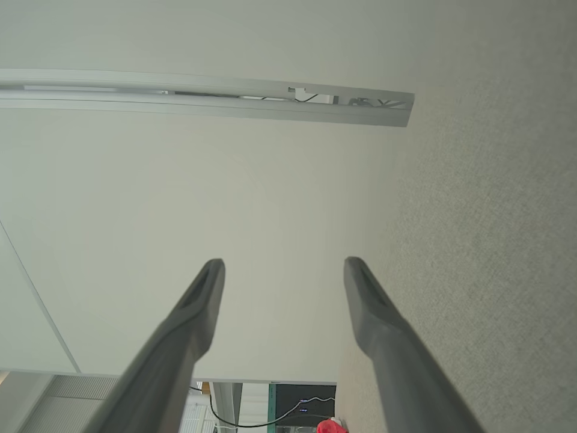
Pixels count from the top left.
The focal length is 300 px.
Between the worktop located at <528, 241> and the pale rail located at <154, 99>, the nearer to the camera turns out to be the worktop.
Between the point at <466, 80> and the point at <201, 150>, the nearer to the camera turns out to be the point at <466, 80>.
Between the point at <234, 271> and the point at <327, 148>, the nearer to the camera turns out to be the point at <327, 148>.
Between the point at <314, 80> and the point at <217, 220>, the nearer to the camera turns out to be the point at <314, 80>.
